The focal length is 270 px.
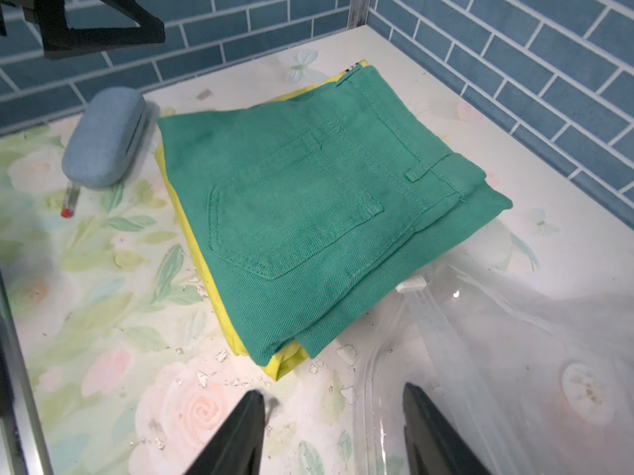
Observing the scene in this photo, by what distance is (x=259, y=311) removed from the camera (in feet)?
0.65

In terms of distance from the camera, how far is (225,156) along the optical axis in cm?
26.5

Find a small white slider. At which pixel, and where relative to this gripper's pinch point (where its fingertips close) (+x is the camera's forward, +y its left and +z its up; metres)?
[411, 283], offset (0.132, -0.078, 0.016)

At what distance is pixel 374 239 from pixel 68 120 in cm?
47.0

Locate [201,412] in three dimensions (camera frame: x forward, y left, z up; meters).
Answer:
(0.245, 0.106, -0.150)

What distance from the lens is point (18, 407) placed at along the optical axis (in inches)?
9.36

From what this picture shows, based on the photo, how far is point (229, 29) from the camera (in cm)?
50.7

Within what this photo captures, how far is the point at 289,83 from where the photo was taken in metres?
0.49

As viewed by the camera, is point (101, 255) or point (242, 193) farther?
point (101, 255)

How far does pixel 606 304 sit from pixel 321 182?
0.40m

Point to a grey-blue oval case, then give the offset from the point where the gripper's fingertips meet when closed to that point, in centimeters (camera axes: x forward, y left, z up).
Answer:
(105, 137), offset (25.0, 26.5, 16.8)

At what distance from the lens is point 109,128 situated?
35.1 cm

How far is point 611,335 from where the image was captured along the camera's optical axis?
31.0 cm

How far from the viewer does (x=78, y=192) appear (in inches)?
13.62

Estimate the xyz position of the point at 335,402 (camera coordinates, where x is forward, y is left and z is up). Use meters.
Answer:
(0.256, -0.019, -0.150)

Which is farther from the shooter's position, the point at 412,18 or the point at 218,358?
the point at 412,18

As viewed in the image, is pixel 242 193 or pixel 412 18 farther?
pixel 412 18

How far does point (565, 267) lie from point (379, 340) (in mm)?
288

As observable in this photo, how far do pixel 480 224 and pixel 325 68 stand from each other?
42.7 cm
